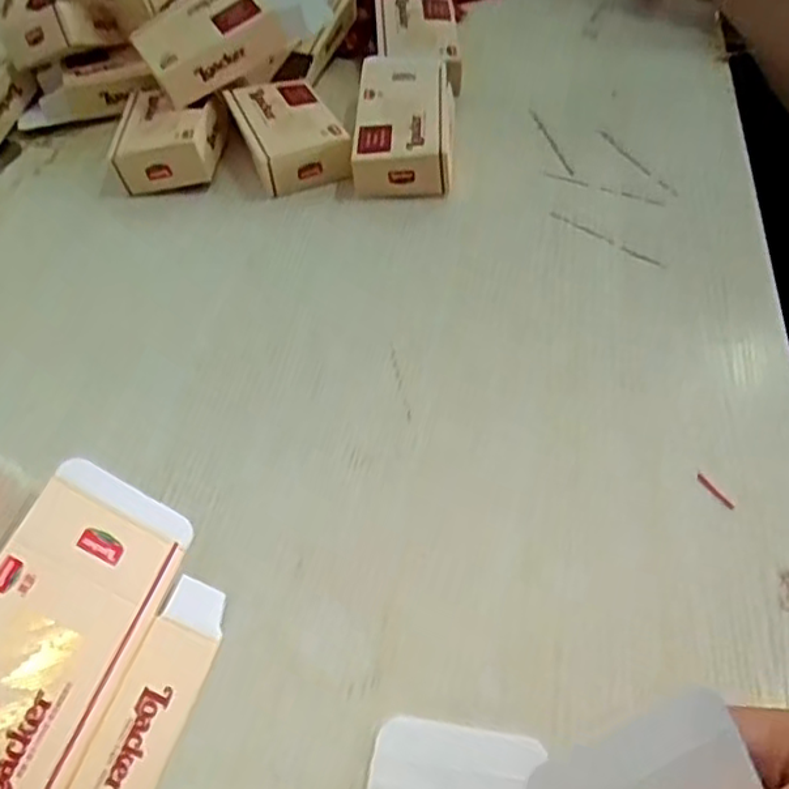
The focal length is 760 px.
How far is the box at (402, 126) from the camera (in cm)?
59.3
